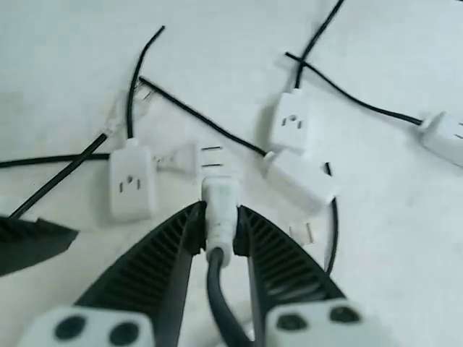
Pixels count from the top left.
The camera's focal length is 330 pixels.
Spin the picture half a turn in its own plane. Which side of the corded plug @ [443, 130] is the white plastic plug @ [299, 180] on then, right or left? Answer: right
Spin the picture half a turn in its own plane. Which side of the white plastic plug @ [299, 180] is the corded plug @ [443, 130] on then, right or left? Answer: left
